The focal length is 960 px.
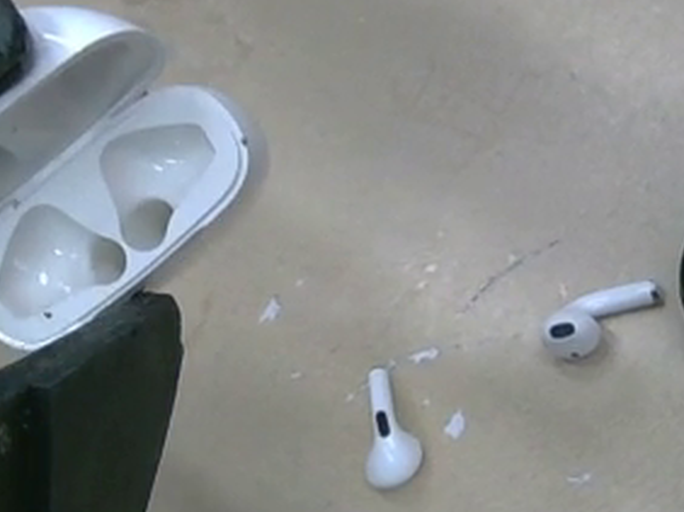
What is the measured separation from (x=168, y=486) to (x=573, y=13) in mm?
187

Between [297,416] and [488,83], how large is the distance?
0.113 metres

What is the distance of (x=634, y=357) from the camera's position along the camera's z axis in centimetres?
24.1

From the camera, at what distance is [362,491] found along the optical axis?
0.268m

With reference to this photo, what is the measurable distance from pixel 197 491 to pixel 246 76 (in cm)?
13.6

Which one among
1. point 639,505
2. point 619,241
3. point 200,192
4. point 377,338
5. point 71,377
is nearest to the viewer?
point 71,377

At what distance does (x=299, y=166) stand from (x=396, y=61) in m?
0.045

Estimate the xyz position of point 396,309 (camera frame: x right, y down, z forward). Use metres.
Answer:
(0.016, 0.015, 0.278)

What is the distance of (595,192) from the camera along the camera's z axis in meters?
0.258

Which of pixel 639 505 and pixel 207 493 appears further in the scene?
pixel 207 493

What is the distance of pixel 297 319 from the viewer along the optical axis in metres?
0.293

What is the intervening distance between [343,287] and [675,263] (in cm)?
9.8

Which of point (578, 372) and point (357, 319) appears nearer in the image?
point (578, 372)

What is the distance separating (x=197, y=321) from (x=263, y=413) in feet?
0.131

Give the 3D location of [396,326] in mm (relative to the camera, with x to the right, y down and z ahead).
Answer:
(16, 20, 276)

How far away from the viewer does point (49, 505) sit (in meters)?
0.111

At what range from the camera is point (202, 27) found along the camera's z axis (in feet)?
1.133

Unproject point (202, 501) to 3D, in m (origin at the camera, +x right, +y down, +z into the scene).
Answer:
(-0.040, 0.072, 0.292)

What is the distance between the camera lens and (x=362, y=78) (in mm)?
306

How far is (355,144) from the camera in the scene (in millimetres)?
301

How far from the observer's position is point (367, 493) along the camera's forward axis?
0.267 m

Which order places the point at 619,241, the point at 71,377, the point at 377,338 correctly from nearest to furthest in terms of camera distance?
1. the point at 71,377
2. the point at 619,241
3. the point at 377,338
